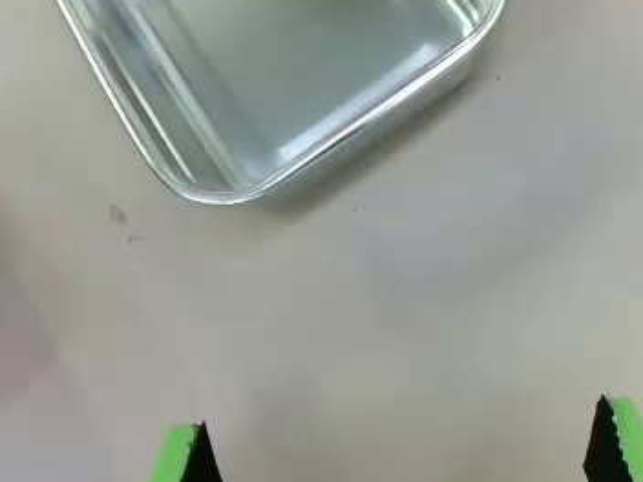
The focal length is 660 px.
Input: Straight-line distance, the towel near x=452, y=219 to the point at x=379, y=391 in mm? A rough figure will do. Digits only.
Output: Can't see any towel
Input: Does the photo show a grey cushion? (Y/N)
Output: N
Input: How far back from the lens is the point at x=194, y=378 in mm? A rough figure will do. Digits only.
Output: 252
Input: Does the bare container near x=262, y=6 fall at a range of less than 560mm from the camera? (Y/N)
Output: Y
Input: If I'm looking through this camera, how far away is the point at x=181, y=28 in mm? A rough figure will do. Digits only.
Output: 264
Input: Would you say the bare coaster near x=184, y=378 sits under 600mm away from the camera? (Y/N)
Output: Not found
